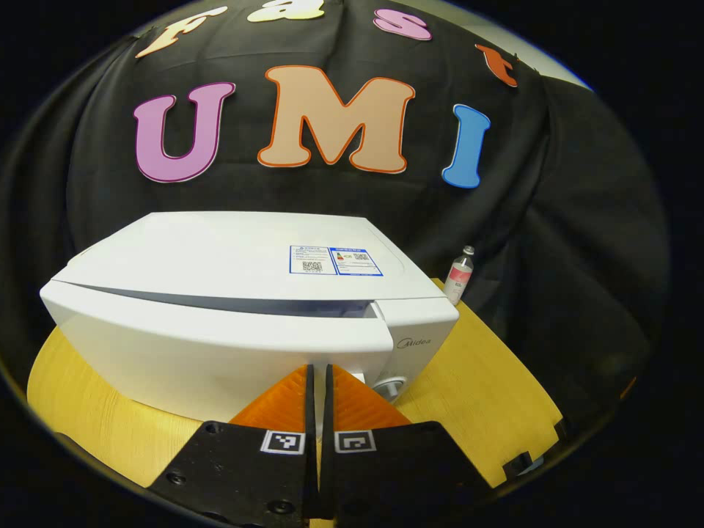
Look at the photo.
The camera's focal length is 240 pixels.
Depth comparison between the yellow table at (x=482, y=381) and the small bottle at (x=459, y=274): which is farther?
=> I think the small bottle.
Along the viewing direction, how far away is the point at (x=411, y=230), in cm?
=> Around 62.0 cm.
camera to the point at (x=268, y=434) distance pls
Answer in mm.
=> I'd say 58 mm.
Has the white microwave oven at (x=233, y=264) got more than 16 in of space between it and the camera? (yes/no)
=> no
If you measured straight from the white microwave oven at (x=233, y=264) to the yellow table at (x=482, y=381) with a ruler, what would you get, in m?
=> Somewhere around 0.482 m.
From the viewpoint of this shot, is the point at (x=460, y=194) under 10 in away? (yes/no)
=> no
